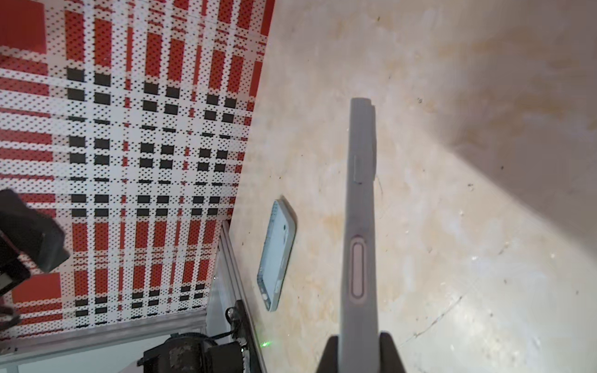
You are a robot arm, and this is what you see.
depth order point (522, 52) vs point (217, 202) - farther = point (217, 202)
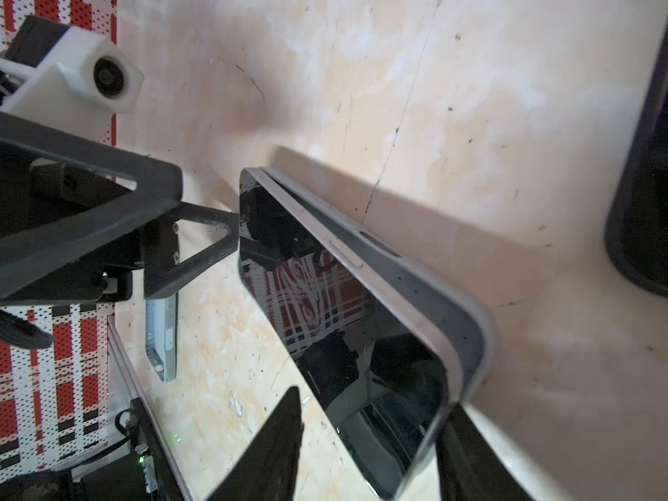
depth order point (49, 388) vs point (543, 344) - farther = point (49, 388)
